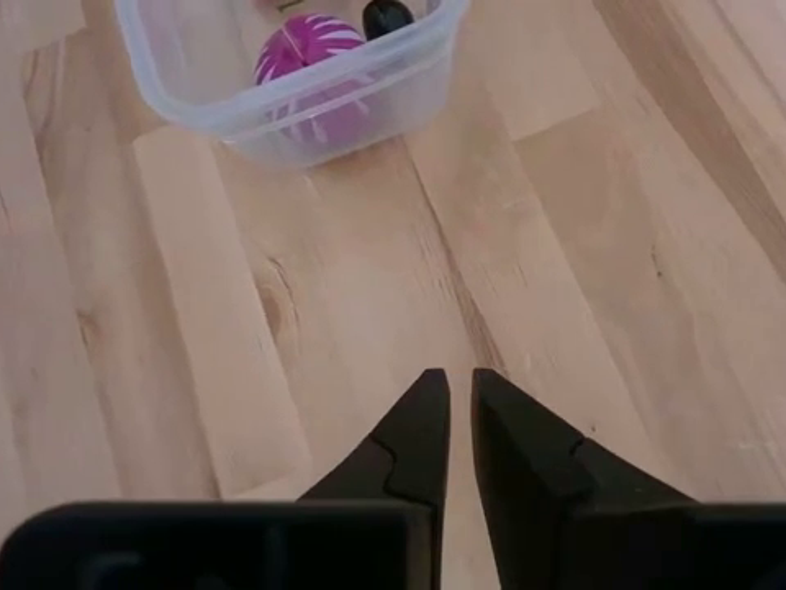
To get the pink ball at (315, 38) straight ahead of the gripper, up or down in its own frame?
up
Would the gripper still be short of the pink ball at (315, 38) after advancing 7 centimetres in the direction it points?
Yes.
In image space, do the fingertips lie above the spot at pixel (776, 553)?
Yes.
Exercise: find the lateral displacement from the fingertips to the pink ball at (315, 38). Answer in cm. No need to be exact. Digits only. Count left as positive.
5
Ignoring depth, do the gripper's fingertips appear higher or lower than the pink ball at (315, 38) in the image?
Lower.
